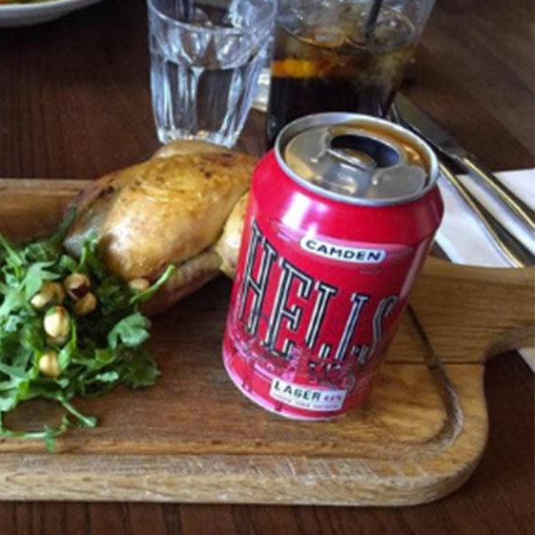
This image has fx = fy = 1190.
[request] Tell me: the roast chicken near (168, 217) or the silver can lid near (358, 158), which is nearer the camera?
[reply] That's the silver can lid.
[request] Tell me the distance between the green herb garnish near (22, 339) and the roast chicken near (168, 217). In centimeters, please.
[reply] It comes to 8.0 cm.
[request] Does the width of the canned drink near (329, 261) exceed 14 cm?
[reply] No
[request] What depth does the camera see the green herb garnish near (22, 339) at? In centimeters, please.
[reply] Around 46.6 cm.
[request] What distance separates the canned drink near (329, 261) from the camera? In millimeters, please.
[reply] I'd say 420 mm.
